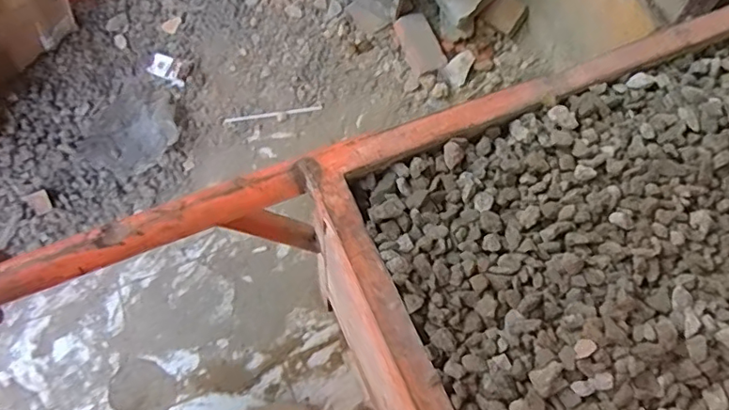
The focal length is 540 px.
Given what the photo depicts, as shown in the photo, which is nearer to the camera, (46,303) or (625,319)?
(625,319)

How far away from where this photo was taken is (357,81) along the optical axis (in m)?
1.56

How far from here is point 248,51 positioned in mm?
1607

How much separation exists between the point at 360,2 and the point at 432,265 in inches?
49.76

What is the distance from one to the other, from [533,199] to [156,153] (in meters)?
1.15

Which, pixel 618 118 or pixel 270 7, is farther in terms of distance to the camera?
pixel 270 7

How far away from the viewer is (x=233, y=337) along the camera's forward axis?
4.205 ft

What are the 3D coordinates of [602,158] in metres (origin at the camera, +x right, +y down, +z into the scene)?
(0.258, -0.050, 0.590)

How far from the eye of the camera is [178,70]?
1554 mm

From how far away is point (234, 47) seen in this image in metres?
1.61

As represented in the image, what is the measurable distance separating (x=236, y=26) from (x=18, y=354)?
105.0 centimetres

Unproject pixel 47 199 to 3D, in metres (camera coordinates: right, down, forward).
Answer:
(-0.815, -0.013, 1.400)

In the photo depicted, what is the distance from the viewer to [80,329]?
1308mm

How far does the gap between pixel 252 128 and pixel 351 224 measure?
1.02 metres

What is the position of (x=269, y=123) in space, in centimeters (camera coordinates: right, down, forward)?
(-26.5, -22.6, 151.6)

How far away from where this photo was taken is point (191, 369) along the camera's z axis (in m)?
1.26

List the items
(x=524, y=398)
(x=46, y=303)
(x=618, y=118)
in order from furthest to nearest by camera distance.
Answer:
(x=46, y=303) > (x=618, y=118) > (x=524, y=398)

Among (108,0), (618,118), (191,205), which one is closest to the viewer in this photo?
(191,205)

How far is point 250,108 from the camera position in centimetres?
152.9

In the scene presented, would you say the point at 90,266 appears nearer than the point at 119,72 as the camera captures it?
Yes

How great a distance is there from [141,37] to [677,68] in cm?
146.4

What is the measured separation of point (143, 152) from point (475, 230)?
1.14m

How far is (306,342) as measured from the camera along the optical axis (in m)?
1.28
